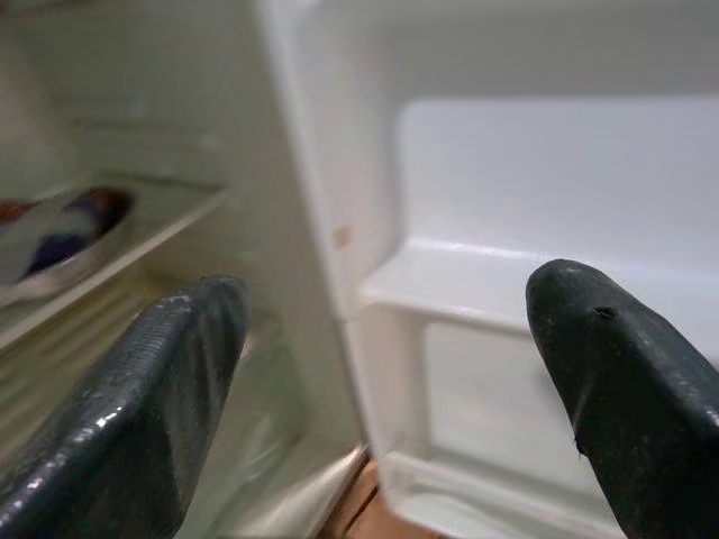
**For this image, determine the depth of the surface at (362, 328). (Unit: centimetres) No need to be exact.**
~39cm.

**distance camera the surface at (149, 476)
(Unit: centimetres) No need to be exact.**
~6cm.

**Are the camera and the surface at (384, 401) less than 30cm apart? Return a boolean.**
False

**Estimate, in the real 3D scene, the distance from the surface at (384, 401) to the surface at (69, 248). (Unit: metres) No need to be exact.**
~0.31m.

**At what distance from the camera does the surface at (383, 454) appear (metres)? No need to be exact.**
~0.47m.

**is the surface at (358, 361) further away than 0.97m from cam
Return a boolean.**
False

